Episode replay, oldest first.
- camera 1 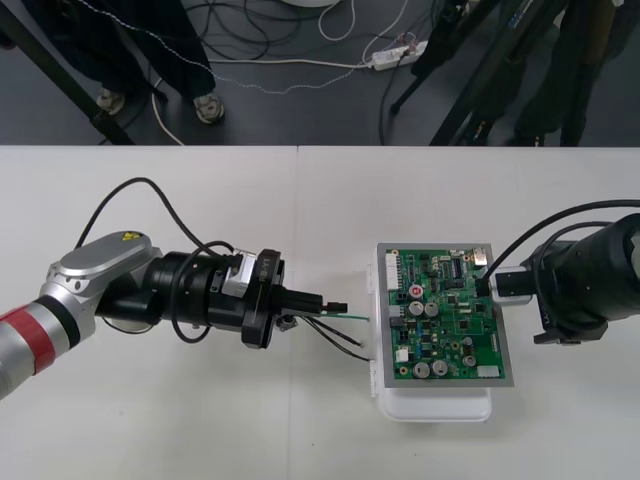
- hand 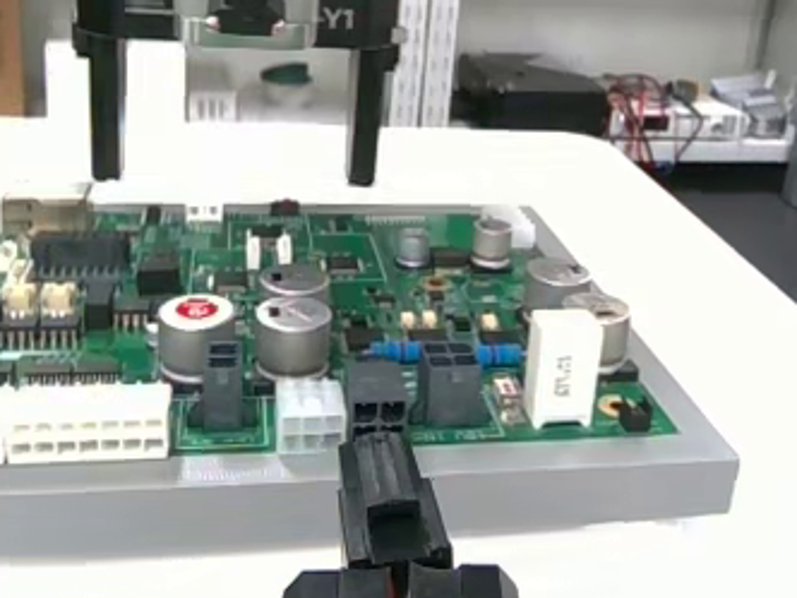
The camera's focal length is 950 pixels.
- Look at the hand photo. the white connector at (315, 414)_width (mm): 14
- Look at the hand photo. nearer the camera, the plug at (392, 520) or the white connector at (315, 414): plug
